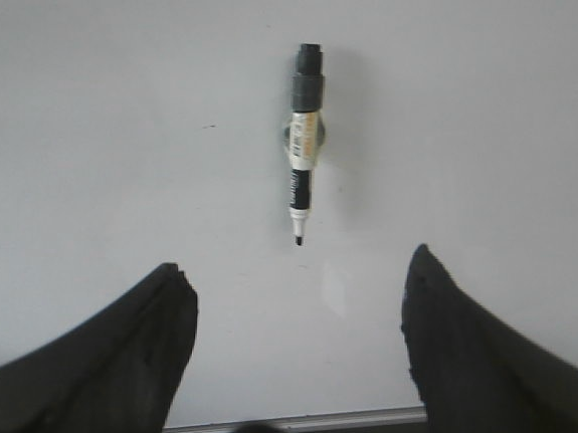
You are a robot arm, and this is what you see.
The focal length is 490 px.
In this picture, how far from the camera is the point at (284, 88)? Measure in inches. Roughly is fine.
Roughly 13in from the viewpoint.
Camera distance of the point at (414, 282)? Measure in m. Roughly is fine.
The depth is 0.11m.
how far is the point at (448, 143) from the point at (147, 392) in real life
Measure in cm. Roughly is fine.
About 30cm.
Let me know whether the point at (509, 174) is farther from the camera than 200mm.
Yes.
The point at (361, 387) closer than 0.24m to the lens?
No.
